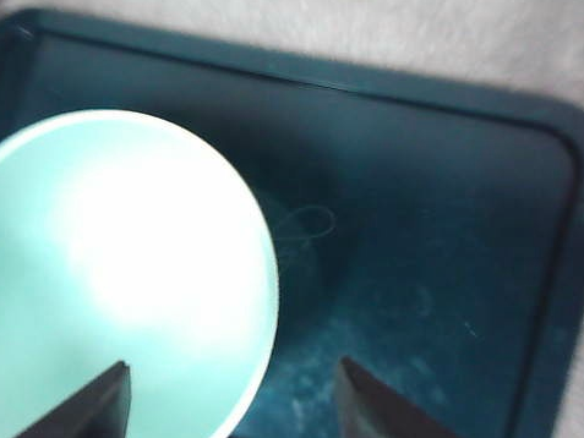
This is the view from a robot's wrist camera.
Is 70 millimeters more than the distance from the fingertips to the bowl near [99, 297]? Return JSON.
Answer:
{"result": false}
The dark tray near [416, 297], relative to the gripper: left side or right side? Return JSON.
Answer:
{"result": "right"}
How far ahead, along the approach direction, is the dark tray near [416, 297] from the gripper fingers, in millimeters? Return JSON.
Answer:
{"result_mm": 76}
